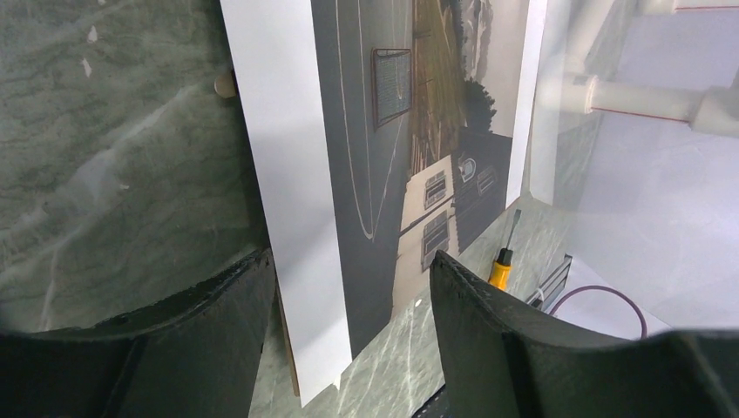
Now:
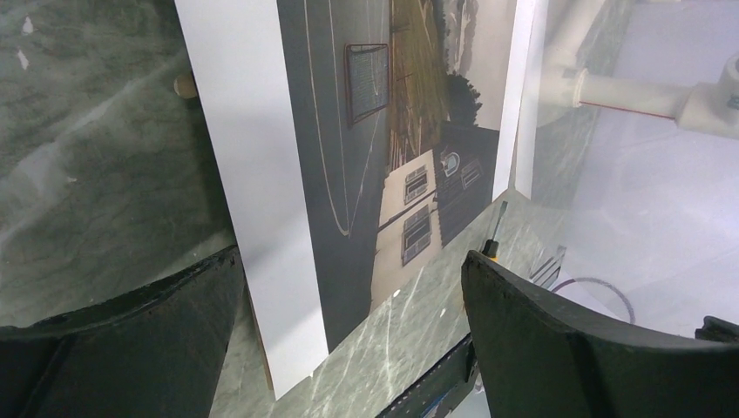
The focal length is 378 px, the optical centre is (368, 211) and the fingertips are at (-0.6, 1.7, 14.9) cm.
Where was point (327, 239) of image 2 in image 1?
[352, 242]
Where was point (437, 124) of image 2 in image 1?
[455, 129]
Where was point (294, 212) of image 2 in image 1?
[324, 222]
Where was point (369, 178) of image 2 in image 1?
[392, 181]
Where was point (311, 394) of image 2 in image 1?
[337, 408]
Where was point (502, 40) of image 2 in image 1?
[515, 48]
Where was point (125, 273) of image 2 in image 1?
[170, 282]
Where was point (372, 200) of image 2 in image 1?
[395, 204]
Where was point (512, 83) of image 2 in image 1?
[524, 90]
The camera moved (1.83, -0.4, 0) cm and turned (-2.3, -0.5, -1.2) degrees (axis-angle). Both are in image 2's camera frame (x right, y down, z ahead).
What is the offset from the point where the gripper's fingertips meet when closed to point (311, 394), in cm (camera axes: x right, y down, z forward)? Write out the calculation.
In image 1: (337, 408)
Lens distortion: small
Corrected for the turn = (337, 408) rotated by (2.3, 0.5, 1.2) degrees = (337, 388)
Disparity in x = 337 - 311 = 26 px
Pixels from centre = 337 - 368 = -31 px
Depth = (focal length * move right - pixels from centre * move ahead) / disparity = (378 * 1.83 - (-31) * 0) / 26 = (691.74 - 0) / 26 = 691.74 / 26 = 26.6 cm
Right of the camera: about -4.0 cm
Down from the camera: about 13.1 cm
Offset = (right, down, depth) - fingertips = (-4.0, 13.1, 26.6) - (-0.6, 1.7, 14.9) = (-3.4, 11.4, 11.7) cm
Between the fingers? no
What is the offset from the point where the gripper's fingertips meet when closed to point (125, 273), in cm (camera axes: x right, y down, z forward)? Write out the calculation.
In image 1: (170, 282)
Lens distortion: small
Corrected for the turn = (170, 282) rotated by (2.3, 0.5, 1.2) degrees = (174, 262)
Disparity in x = 174 - 125 = 49 px
Pixels from centre = 174 - 368 = -194 px
Depth = (focal length * move right - pixels from centre * move ahead) / disparity = (378 * 1.83 - (-194) * 0) / 49 = (691.74 - 0) / 49 = 691.74 / 49 = 14.1 cm
Right of the camera = (x - centre x) * depth / focal length = (125 - 368) * 14.1 / 378 = -9.1 cm
Down from the camera = (y - centre y) * depth / focal length = (273 - 211) * 14.1 / 378 = 2.3 cm
Offset = (right, down, depth) - fingertips = (-9.1, 2.3, 14.1) - (-0.6, 1.7, 14.9) = (-8.5, 0.6, -0.8) cm
Between the fingers? no
